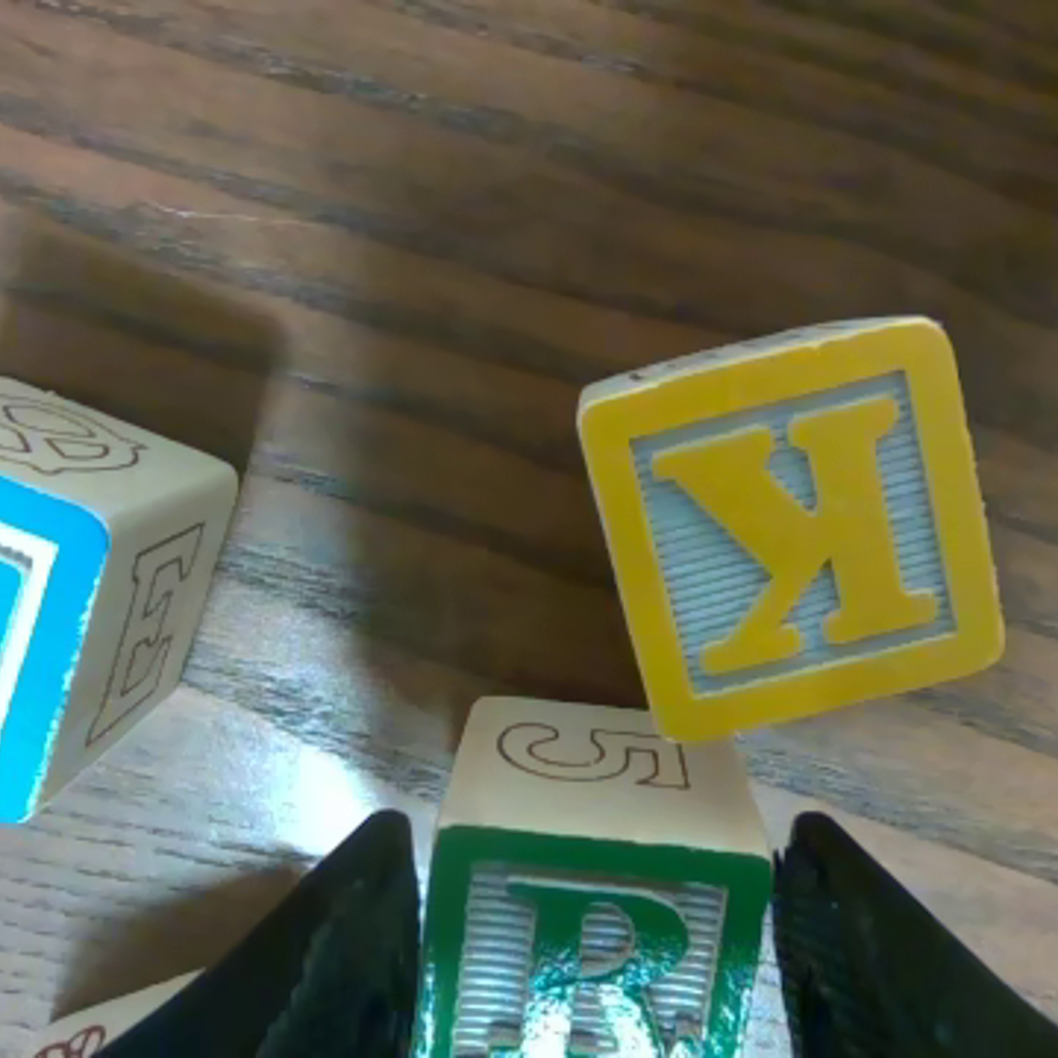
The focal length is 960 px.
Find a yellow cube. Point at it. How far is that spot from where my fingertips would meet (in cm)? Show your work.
Where the fingertips would meet: at (578, 868), depth ≈ 9.5 cm
Yellow cube: at (780, 451), depth ≈ 7.5 cm
Forward = object depth - fingertip depth = 7.5 - 9.5 = -2.0 cm
Right of the fingertips ≈ 1.6 cm
Down from the fingertips ≈ -4.0 cm
Total distance = √(forward² + right² + down²) = √((-2.0)² + 1.6² + (-4.0)²) = 4.7 cm
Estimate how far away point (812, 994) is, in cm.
8.0
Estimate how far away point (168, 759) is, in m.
0.11
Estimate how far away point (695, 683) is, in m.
0.08
